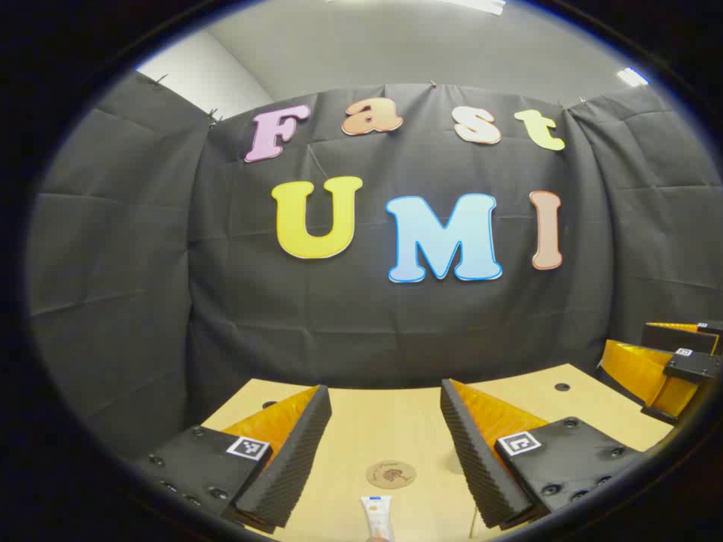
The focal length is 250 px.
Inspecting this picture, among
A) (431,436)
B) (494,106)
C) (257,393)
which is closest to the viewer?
(431,436)

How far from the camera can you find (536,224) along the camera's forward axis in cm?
78.1

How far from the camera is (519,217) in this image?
799 millimetres

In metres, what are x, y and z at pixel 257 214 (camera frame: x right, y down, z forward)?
(-0.452, -0.277, 0.951)

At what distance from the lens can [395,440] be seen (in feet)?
1.40

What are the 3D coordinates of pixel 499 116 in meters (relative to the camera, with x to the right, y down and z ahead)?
(0.620, -0.834, 0.761)

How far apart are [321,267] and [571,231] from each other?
108.8 cm

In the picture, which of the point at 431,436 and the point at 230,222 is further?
the point at 230,222

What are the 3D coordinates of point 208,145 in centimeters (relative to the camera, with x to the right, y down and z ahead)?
(-91.3, -81.9, 100.3)

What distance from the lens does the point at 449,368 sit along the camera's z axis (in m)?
0.83

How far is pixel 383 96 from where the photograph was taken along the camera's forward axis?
869mm

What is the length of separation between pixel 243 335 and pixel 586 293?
1522 millimetres

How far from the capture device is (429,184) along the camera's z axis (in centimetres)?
85.4

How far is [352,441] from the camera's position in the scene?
0.43m

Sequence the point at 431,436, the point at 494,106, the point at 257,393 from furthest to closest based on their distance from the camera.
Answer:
the point at 494,106 > the point at 257,393 > the point at 431,436

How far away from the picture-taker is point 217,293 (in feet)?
3.14

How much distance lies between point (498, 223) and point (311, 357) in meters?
0.96

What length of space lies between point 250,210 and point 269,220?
123 millimetres

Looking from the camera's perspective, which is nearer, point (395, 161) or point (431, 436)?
point (431, 436)

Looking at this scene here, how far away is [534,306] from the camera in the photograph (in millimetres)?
788

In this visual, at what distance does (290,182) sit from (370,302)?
65.5 centimetres

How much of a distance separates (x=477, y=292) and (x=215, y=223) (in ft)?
3.92
